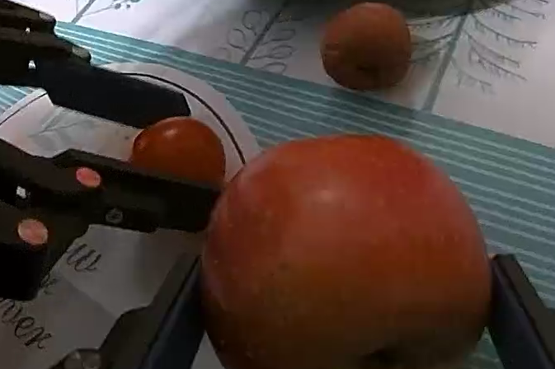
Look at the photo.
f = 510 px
The brown fruit located at <365, 40> is approximately three centimetres in width.
